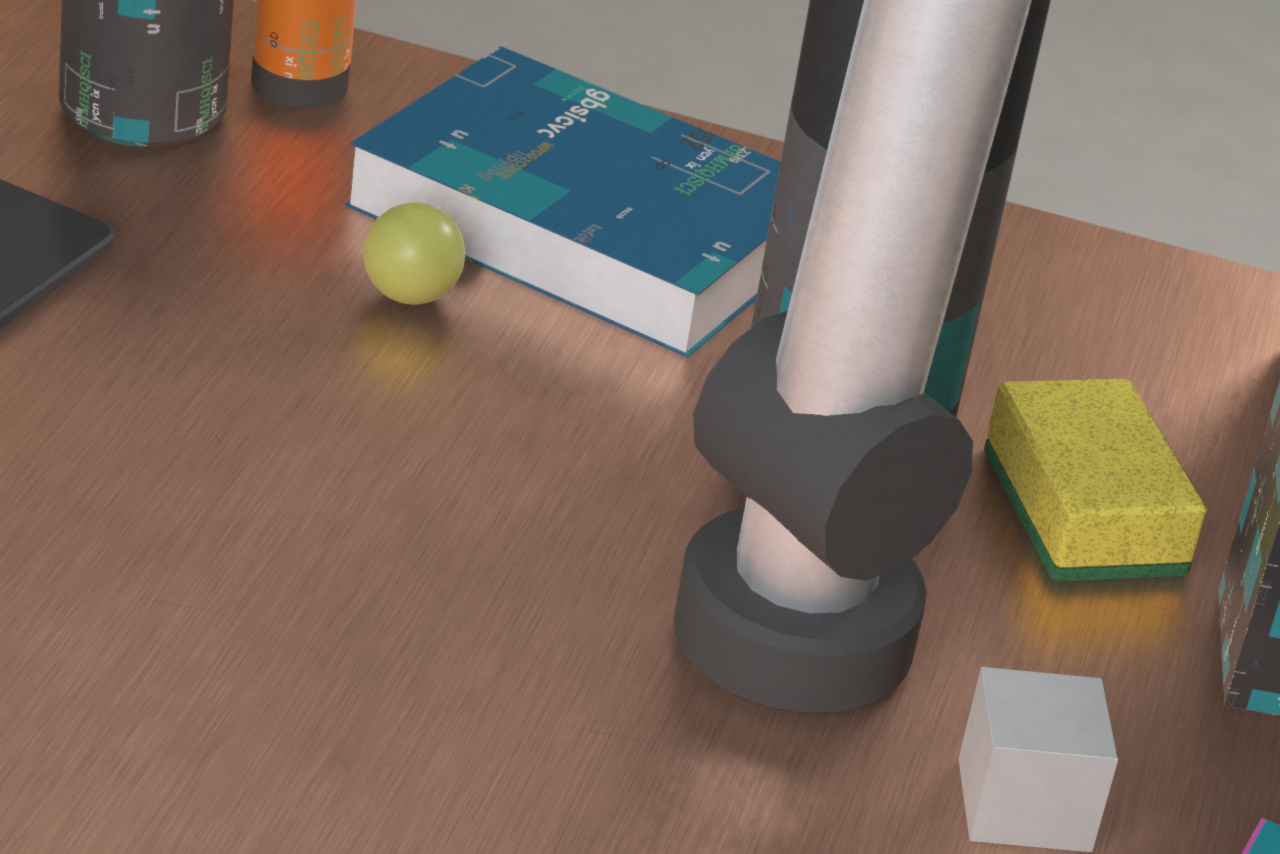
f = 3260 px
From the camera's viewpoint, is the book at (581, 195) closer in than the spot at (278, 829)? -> No.
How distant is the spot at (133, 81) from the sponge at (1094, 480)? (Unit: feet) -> 1.5 feet.
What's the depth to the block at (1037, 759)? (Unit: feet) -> 3.7 feet.
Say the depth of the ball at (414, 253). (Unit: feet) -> 4.4 feet.
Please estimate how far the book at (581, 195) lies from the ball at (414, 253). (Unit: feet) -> 0.3 feet.
